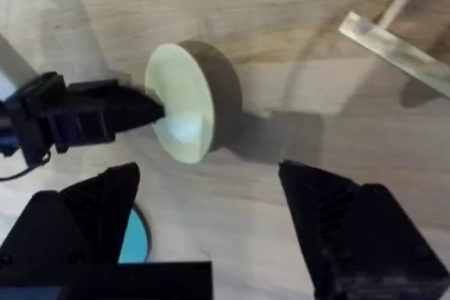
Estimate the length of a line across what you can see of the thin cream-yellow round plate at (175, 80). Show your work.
Physical size ≈ 11.4 cm
Edges: (169, 44), (192, 162)
Size in the image = √((192 - 169)² + (162 - 44)²) = 120 px
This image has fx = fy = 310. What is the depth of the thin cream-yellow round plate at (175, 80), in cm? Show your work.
Depth = focal length × physical size / size in the image = 310 × 11.4 / 120 = 29.4 cm
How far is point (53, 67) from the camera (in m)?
0.391
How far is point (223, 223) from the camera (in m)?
0.340
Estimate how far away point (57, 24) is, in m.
0.370
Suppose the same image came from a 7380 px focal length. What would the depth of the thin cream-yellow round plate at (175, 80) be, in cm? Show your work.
Depth = focal length × physical size / size in the image = 7380 × 11.4 / 120 = 701.1 cm
